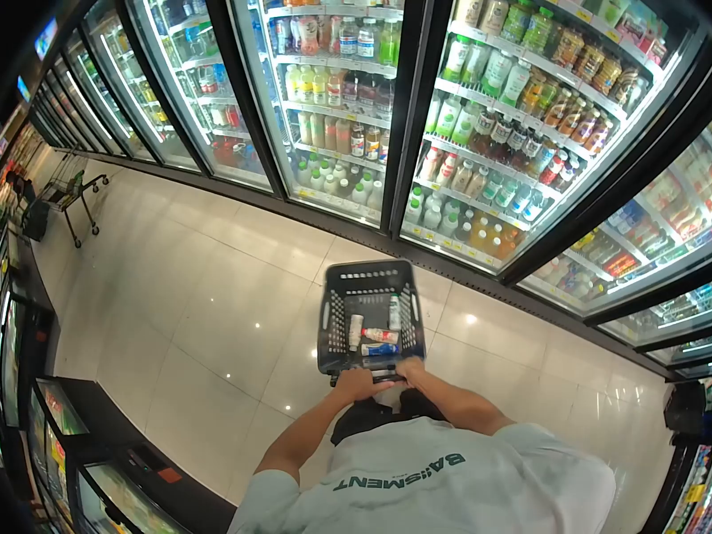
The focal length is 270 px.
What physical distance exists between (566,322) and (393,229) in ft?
4.766

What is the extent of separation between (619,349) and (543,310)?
87.5 cm

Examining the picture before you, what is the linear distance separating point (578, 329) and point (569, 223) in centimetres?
123.9

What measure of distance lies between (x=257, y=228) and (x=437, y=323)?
1491mm

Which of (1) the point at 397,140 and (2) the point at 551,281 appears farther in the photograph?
(2) the point at 551,281

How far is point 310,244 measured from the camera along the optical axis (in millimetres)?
1954

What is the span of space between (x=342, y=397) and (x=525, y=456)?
46.2cm

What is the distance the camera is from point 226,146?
1.626m

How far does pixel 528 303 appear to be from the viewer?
157.9cm

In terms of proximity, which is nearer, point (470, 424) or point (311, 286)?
point (470, 424)

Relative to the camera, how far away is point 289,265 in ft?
6.086

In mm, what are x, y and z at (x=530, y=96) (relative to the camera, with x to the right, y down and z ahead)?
(580, -607, 661)

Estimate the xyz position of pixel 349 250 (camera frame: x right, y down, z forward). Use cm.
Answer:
(-4.6, -11.8, 194.7)

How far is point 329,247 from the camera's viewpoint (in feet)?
6.423

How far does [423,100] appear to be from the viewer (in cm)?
62.7

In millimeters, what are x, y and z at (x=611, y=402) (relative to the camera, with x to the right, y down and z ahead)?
(2371, 1227, 1448)

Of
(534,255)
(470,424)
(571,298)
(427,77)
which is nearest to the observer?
(470,424)

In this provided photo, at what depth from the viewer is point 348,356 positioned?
1.508m

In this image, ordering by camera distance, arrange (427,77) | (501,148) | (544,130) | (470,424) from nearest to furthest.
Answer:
(470,424) < (427,77) < (544,130) < (501,148)

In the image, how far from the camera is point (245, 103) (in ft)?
3.050

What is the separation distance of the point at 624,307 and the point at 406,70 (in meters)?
1.870

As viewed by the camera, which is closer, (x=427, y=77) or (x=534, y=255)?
(x=427, y=77)

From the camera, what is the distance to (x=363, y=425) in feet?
2.190
